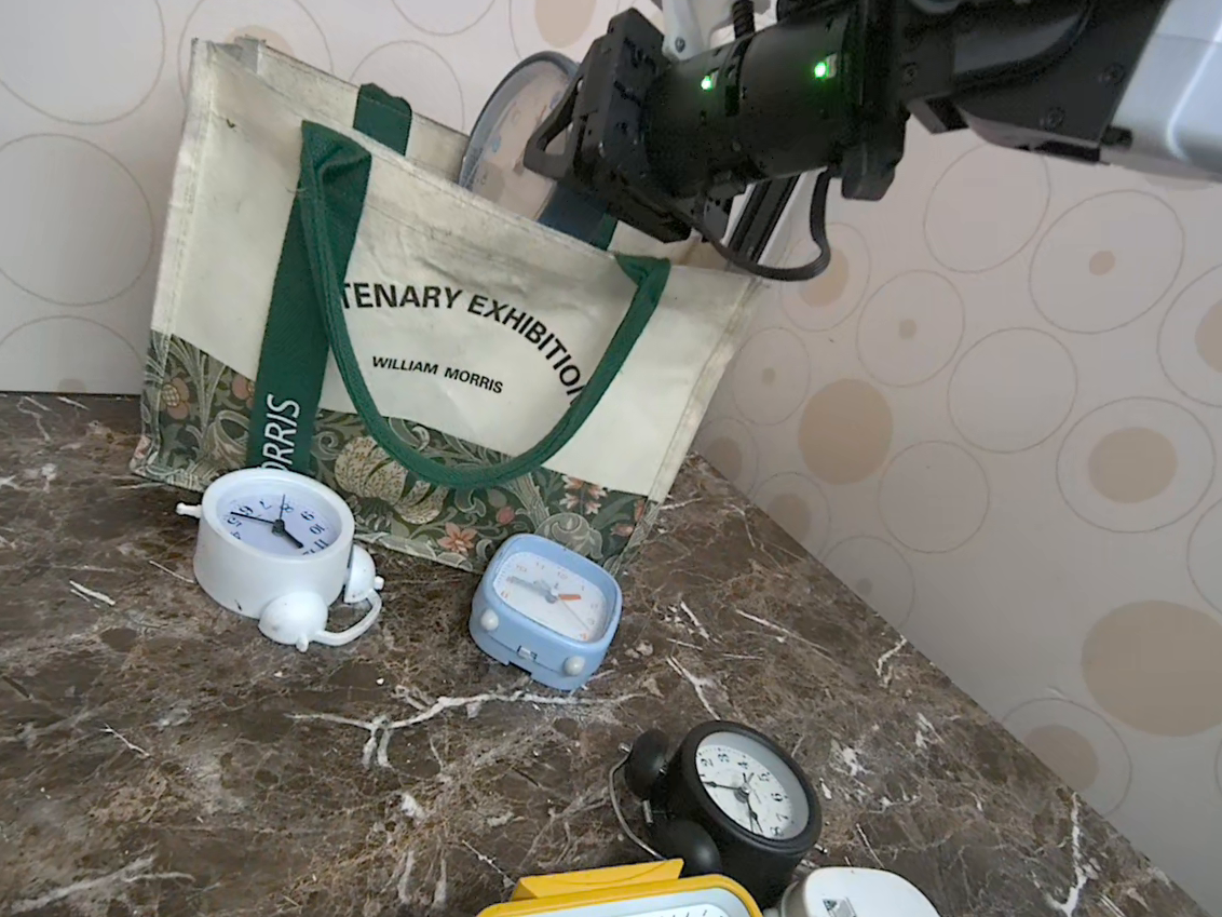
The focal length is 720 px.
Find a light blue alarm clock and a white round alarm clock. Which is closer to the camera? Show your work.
Light blue alarm clock: pixel (544, 609), depth ~ 46.5 cm
White round alarm clock: pixel (279, 555), depth ~ 39.9 cm
Comparison: 39.9 < 46.5
Answer: white round alarm clock
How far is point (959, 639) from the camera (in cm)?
71.2
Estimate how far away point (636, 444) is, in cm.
46.8
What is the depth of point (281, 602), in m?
0.405
